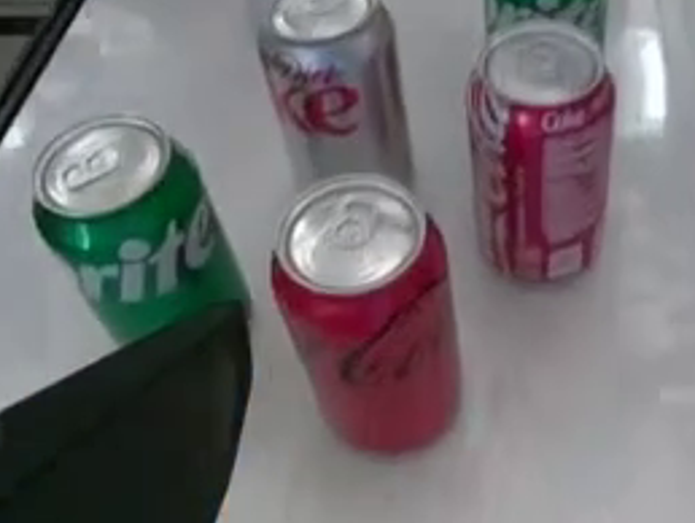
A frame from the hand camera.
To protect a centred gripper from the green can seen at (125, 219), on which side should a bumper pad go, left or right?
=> left
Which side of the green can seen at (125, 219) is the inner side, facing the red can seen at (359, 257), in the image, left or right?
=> right
